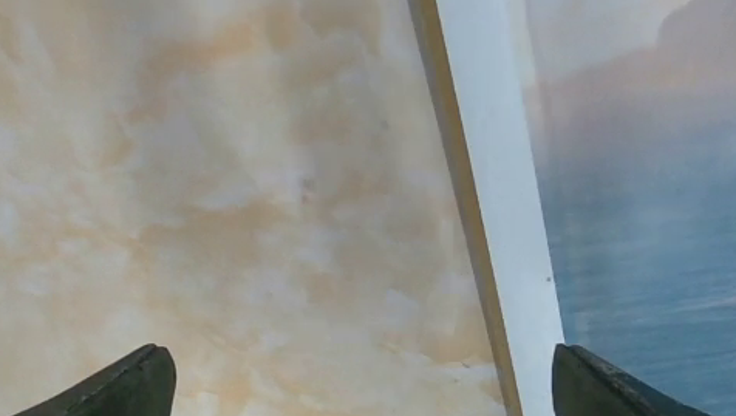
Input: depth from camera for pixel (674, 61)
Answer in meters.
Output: 0.177 meters
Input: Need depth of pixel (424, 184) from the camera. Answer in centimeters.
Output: 19.6 centimeters
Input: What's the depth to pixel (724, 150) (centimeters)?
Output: 18.0 centimeters
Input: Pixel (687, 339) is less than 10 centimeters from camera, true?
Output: no
